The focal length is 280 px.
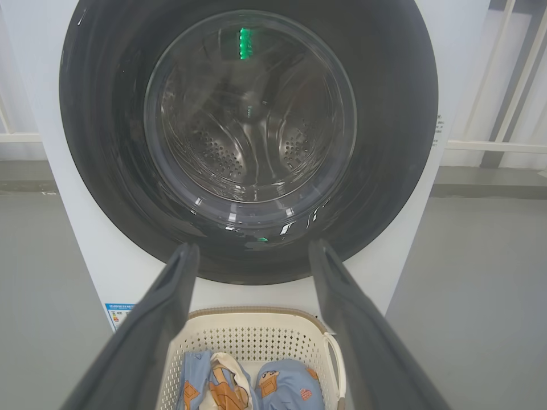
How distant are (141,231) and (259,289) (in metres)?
0.244

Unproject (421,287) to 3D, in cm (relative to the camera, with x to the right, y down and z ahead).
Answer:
(41.6, 23.3, 80.5)

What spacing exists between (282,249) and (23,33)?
0.448 m

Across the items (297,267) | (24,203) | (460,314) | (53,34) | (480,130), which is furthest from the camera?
(480,130)

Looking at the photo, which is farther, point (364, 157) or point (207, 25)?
point (364, 157)

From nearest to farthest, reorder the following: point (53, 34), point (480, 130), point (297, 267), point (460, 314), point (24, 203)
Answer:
point (53, 34) → point (297, 267) → point (460, 314) → point (24, 203) → point (480, 130)

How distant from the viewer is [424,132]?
367 millimetres

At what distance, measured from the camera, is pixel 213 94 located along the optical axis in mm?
401

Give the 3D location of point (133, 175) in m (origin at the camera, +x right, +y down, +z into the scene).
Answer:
(-0.201, -0.041, 0.392)

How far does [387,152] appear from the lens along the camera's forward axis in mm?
390

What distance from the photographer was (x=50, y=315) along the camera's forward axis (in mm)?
653

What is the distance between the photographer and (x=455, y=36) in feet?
1.139

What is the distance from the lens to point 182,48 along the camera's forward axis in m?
0.341

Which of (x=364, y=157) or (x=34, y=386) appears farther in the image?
(x=34, y=386)

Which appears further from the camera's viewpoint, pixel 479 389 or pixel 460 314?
pixel 460 314

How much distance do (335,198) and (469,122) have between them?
1.273 metres

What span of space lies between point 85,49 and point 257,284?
0.413m

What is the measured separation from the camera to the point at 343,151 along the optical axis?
0.422 m

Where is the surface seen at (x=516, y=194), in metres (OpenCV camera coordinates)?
(1.166, -0.050, 1.357)

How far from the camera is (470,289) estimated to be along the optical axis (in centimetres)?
80.2

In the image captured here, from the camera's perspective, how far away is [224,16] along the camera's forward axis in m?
0.320

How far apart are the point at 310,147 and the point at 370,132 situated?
0.320 ft

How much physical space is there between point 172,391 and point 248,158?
0.398 m
